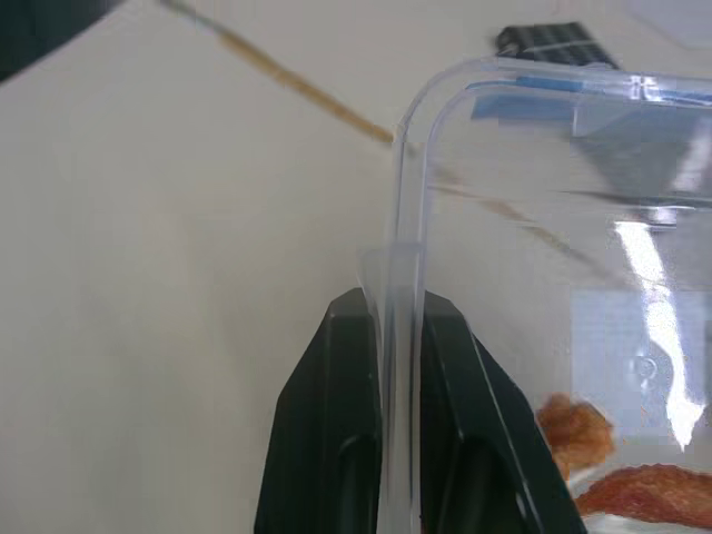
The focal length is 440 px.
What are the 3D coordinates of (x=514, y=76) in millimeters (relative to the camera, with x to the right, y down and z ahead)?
(35, -42, 96)

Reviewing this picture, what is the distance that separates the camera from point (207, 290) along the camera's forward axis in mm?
178

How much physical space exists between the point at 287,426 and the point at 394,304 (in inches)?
1.24

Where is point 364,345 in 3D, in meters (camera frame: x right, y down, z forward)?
(0.001, 0.012, 0.070)

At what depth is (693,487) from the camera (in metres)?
0.103

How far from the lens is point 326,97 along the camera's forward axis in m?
0.249

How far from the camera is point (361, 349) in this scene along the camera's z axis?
69 mm

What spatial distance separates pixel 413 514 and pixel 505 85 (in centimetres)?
8.9

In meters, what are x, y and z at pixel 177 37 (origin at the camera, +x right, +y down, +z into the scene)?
(-0.099, -0.129, 0.241)

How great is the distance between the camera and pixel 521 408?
0.065m

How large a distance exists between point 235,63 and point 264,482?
240 millimetres

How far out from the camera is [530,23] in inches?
13.17

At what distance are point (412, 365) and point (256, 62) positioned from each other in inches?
8.90

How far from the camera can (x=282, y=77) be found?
24.8cm

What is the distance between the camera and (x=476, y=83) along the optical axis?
9.5 cm

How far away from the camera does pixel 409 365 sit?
79 mm

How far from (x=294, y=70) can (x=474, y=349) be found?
227 mm

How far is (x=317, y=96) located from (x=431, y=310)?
0.657ft
